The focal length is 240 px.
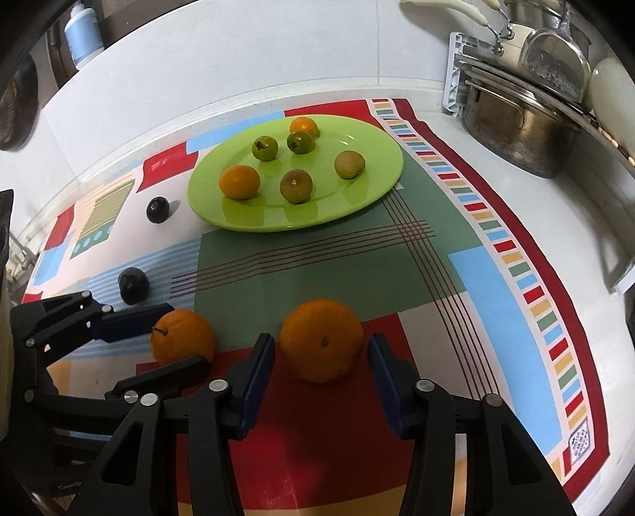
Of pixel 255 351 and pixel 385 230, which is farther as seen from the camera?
pixel 385 230

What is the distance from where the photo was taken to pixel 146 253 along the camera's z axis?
0.638 ft

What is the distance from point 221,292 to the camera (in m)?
0.162

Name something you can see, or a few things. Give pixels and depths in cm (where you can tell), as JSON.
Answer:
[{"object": "steel pot", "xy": [520, 131]}, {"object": "green plate", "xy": [373, 187], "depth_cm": 18.4}, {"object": "patterned mat", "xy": [496, 286], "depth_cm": 14.5}, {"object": "stemmed orange", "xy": [183, 337], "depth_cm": 11.1}]

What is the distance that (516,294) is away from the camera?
0.139 meters

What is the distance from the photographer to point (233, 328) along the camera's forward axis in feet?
0.479

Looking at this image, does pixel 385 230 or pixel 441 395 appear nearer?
pixel 441 395

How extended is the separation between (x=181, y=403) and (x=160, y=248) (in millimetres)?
180

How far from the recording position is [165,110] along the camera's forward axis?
10.24 inches

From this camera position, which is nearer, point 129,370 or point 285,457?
point 285,457

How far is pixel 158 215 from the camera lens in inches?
8.16

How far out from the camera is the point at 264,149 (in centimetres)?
22.9

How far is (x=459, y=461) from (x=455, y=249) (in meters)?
0.147

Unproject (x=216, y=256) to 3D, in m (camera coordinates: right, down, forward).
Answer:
(-0.082, -0.013, 0.181)

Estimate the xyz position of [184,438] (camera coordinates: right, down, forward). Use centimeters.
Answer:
(-8.3, 10.1, 10.6)

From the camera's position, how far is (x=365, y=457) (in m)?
0.098

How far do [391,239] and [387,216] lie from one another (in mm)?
25

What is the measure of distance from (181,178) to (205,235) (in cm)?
13.8
